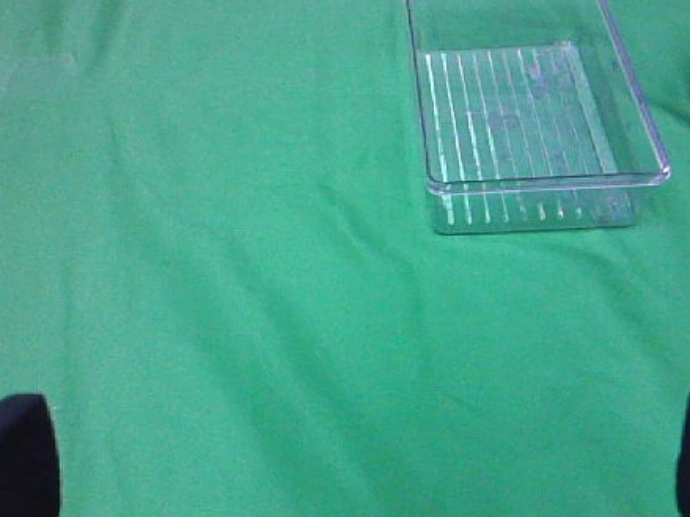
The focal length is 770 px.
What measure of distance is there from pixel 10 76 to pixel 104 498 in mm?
334

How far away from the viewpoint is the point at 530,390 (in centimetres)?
39.3

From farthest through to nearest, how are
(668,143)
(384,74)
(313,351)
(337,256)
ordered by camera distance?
(384,74) > (668,143) > (337,256) > (313,351)

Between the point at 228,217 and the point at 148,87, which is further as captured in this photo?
the point at 148,87

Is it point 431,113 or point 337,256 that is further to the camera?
point 431,113

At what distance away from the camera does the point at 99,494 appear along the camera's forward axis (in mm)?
373

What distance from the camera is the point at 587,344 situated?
0.408 m

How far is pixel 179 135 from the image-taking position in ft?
1.703

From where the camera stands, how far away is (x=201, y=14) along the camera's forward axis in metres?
0.601

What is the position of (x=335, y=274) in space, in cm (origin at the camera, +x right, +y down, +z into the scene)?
(-0.5, 0.9, 44.4)

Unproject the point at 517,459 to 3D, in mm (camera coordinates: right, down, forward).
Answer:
(83, 96, 372)

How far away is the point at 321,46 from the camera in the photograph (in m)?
0.571

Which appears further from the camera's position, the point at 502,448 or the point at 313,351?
the point at 313,351

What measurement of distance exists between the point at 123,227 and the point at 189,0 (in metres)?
0.231

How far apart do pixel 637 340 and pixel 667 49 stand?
0.253m

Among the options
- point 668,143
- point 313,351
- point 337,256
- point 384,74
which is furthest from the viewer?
point 384,74

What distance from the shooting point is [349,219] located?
469 millimetres

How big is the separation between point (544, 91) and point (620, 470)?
27.1 centimetres

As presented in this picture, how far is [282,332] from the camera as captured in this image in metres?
0.421

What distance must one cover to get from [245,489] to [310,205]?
17.9 cm

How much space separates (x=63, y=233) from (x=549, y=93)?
0.330 meters

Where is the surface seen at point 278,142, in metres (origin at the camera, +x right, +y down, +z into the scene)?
(-0.044, -0.077, 0.512)

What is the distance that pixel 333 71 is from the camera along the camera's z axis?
553mm
